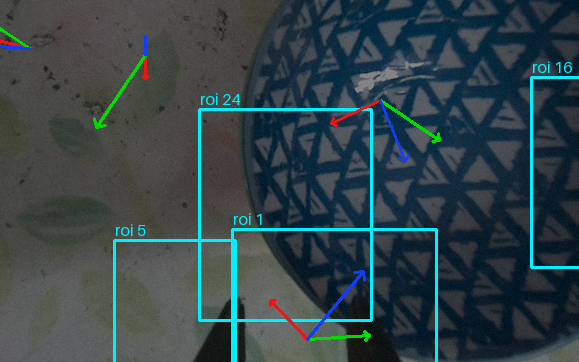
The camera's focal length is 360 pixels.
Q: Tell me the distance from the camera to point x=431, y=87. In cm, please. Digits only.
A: 13.7
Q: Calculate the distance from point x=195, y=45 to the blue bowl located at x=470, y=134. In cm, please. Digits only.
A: 11.7
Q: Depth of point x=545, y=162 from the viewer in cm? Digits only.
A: 12.3
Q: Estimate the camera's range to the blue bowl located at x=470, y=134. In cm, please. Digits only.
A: 13.8
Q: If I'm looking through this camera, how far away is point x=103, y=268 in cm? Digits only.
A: 16.4
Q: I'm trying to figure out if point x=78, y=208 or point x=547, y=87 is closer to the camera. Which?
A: point x=547, y=87
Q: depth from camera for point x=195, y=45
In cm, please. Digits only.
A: 14.9
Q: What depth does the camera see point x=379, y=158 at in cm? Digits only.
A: 14.3
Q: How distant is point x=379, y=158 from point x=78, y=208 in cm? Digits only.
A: 12.6
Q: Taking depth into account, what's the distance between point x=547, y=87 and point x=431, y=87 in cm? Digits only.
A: 3.8
